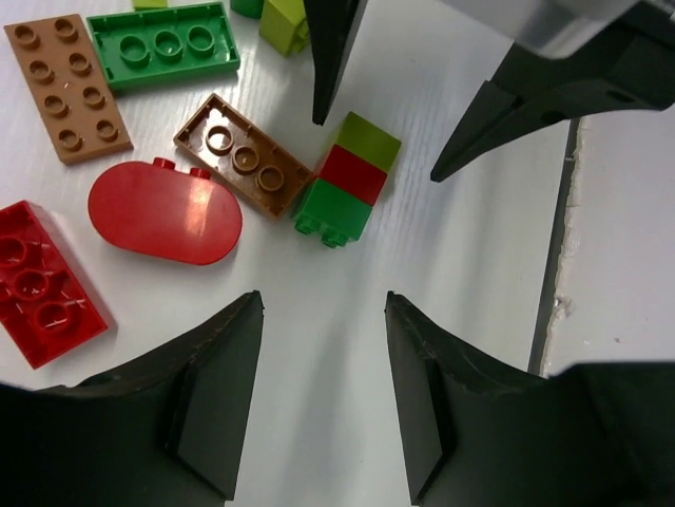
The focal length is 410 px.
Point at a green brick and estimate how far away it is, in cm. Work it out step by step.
Position in the image: (331, 213)
Endpoints: (301, 200), (361, 232)
Size in pixels = √((361 - 301)² + (232 - 200)²) = 68 px
True size ≈ 3.3 cm
Distance = focal length · true size / size in pixels = 410 · 3.3 / 68 = 19.9 cm
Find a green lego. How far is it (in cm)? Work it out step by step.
Position in the image: (149, 48)
Endpoints: (98, 55), (231, 32)
Size in pixels = √((231 - 98)² + (55 - 32)²) = 135 px
True size ≈ 6.4 cm
Distance = focal length · true size / size in pixels = 410 · 6.4 / 135 = 19.4 cm
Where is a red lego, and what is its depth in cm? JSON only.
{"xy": [53, 311], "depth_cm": 17.5}
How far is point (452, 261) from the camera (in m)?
0.25
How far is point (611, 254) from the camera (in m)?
0.28
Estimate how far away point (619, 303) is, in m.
0.28
